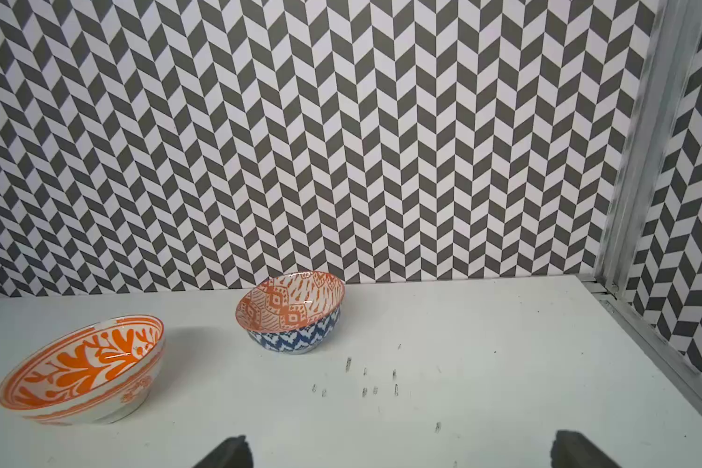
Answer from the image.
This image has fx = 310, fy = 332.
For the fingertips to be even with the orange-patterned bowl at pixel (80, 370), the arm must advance 6.6 inches.
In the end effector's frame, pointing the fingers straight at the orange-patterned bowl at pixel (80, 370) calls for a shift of 11.9 inches to the left and 5.3 inches down.
